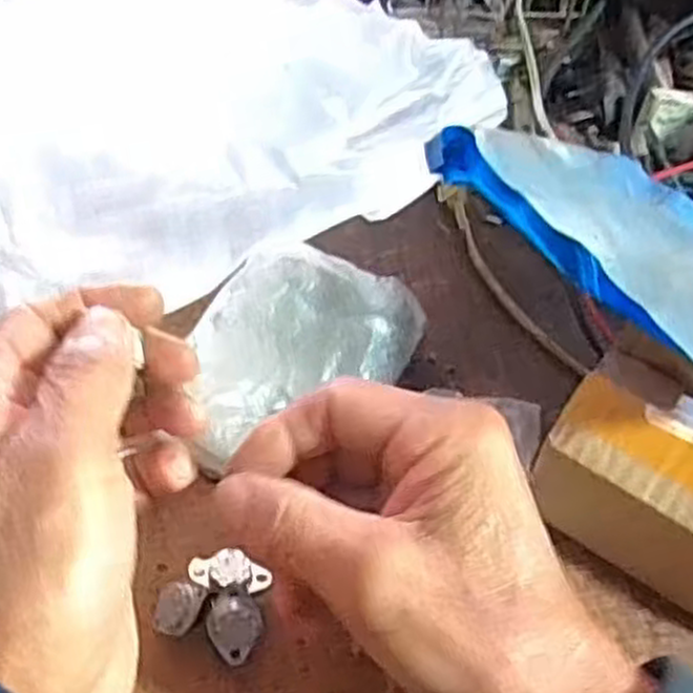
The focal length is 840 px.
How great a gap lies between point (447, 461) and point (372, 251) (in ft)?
0.807

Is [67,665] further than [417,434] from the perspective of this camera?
No

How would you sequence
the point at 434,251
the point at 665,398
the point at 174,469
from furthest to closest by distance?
the point at 434,251 > the point at 665,398 > the point at 174,469

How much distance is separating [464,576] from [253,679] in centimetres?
10.8

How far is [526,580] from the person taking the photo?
0.235 meters

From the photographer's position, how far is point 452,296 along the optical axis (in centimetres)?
45.3

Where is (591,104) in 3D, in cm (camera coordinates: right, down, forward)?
(16.1, -15.9, 57.5)

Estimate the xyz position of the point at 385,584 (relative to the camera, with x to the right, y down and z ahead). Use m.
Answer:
(0.011, 0.065, 0.227)

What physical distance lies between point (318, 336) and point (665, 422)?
0.150 metres

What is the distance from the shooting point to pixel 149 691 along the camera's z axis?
289 mm

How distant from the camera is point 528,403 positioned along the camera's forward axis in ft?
1.258

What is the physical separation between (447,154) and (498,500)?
0.199m

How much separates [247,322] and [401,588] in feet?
0.624

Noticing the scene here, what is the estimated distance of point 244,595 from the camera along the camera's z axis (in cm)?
29.7

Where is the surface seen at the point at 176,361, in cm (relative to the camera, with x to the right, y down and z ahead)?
(-5.6, 0.5, 27.3)

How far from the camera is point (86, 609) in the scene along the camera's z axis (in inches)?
7.90

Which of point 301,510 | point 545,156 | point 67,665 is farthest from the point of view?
point 545,156

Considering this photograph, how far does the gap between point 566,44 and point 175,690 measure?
20.11 inches

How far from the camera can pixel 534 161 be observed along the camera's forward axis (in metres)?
0.406

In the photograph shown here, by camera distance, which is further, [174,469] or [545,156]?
[545,156]

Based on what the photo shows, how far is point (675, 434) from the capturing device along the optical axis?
31.8cm

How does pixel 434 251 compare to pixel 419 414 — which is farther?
pixel 434 251

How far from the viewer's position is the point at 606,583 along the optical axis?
1.135 ft
